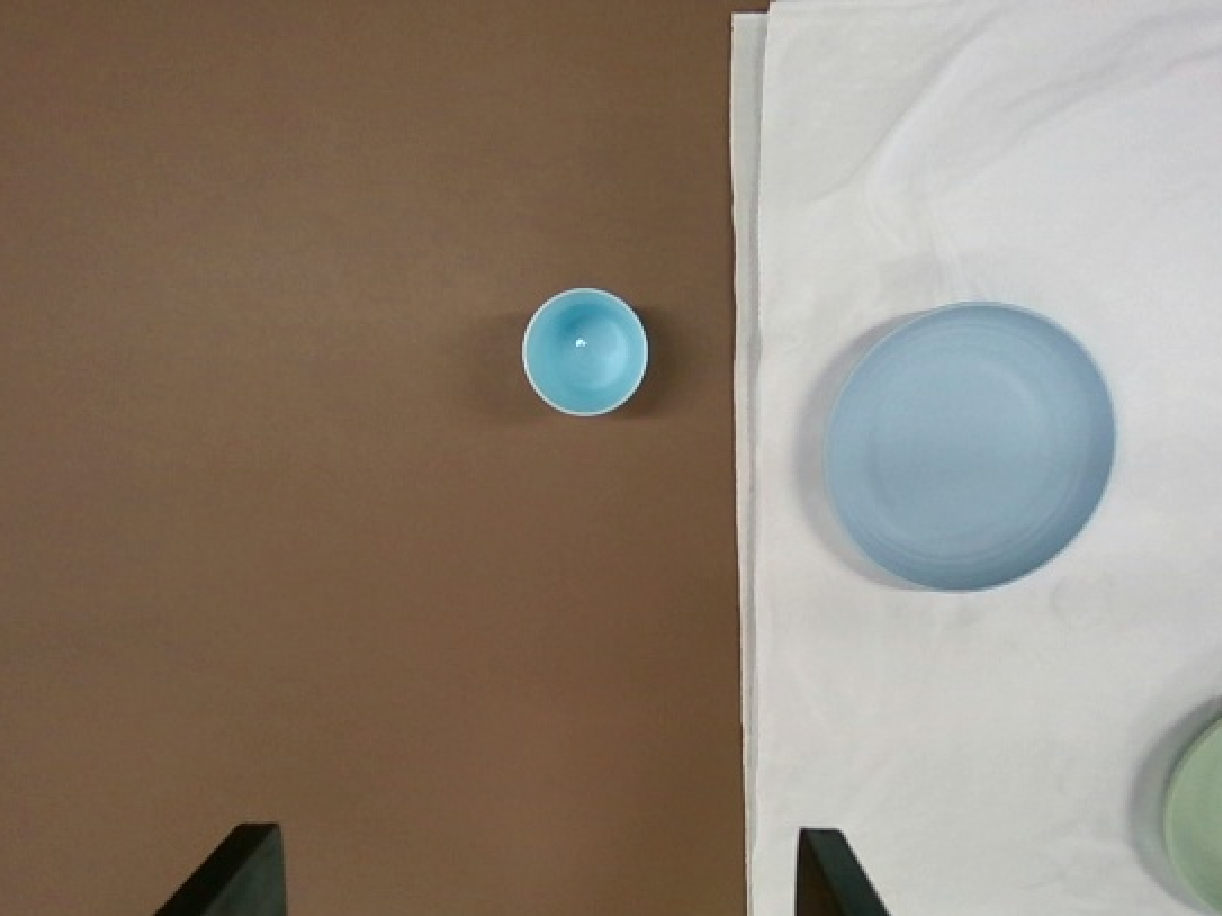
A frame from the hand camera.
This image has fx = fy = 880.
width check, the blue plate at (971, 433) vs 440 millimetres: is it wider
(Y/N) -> N
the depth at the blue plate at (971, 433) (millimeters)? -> 608 millimetres
